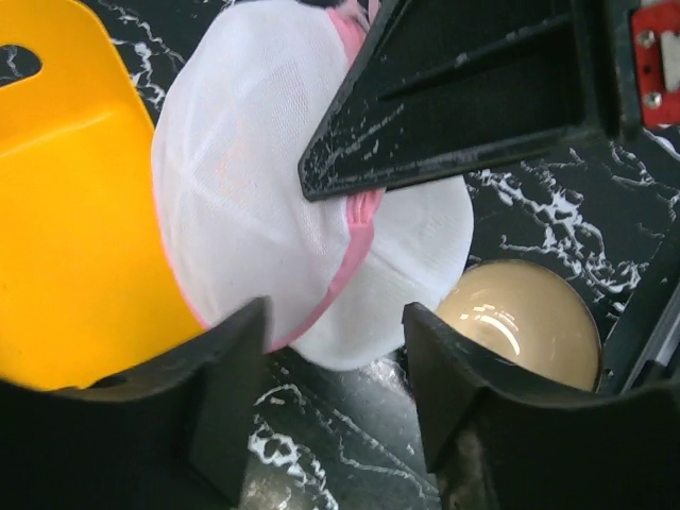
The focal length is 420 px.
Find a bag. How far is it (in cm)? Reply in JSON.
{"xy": [338, 265], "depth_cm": 13.6}
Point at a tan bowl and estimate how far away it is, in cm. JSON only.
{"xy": [513, 307], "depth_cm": 32.6}
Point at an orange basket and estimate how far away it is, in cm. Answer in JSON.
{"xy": [92, 305], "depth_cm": 34.6}
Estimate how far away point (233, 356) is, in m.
0.105
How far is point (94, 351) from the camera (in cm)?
33.8
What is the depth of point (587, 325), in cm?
29.8
